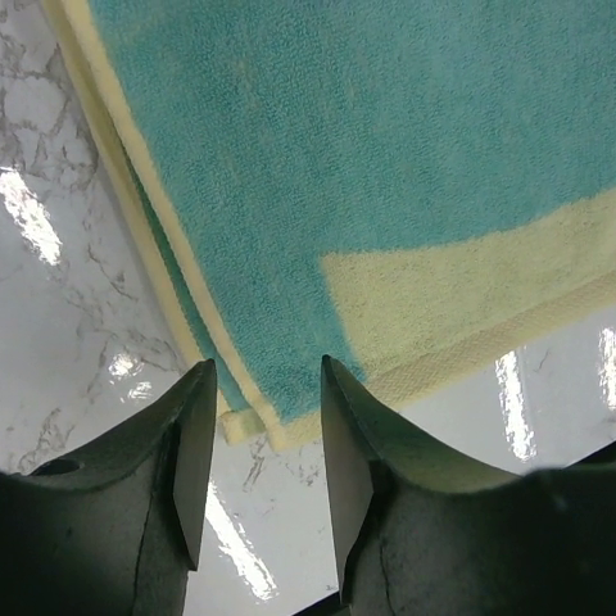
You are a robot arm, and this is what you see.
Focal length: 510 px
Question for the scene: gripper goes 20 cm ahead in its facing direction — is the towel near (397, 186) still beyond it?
No
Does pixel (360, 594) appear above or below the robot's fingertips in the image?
Below
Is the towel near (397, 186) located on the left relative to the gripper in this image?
No
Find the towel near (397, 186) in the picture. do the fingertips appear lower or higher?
Lower
